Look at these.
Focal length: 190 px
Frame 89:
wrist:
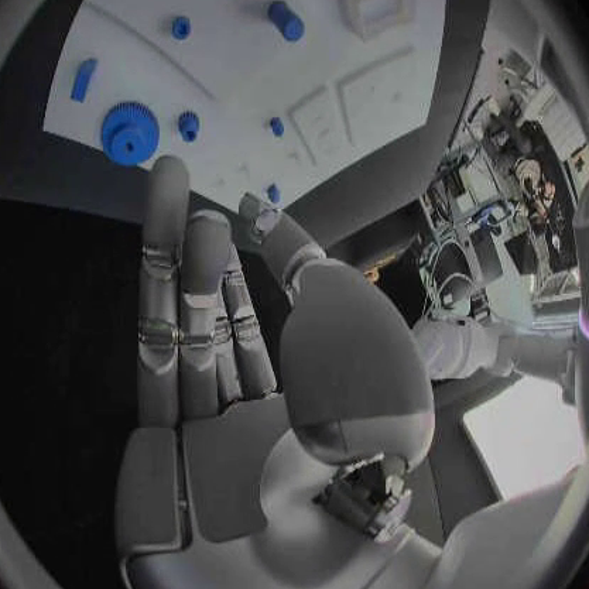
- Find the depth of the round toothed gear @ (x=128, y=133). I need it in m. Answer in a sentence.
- The camera is 0.101m from the round toothed gear @ (x=128, y=133).
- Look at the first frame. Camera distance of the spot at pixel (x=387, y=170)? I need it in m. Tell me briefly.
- Close to 0.375m.
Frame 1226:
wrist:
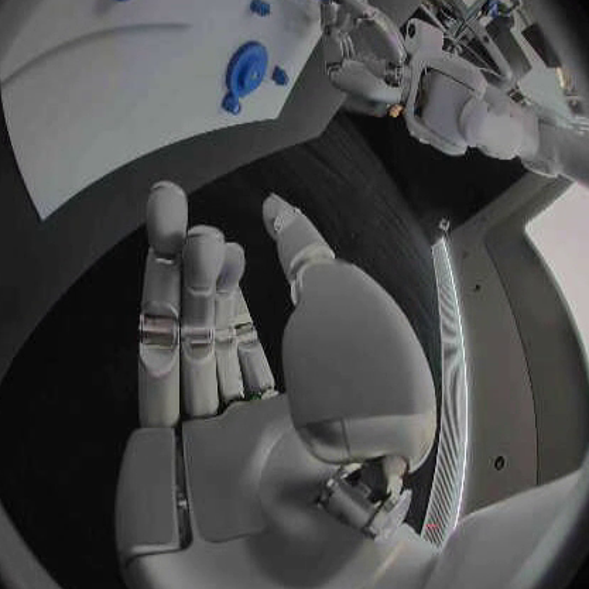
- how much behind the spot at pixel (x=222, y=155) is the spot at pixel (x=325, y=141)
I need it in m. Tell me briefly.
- Something like 1.267m.
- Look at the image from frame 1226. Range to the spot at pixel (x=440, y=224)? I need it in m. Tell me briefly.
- Roughly 2.302m from the viewpoint.
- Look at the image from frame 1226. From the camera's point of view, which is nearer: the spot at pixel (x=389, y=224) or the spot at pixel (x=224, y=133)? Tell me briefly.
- Closer: the spot at pixel (x=224, y=133)
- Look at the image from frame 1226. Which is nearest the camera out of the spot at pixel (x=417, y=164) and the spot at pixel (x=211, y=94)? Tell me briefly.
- Going with the spot at pixel (x=211, y=94).
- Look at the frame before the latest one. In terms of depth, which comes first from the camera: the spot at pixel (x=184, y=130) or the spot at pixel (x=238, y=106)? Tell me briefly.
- The spot at pixel (x=184, y=130), by the look of it.
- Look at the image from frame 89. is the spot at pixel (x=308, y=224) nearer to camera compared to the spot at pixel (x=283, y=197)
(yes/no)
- No
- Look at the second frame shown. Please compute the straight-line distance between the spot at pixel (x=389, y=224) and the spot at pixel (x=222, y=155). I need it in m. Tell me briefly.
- About 1.810m, straight-line.
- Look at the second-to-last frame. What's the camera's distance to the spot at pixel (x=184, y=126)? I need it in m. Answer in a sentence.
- I'd say 0.130m.
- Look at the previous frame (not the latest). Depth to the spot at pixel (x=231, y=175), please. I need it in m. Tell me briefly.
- Roughly 0.240m.
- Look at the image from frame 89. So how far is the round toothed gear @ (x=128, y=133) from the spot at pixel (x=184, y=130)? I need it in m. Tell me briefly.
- 0.052m or so.
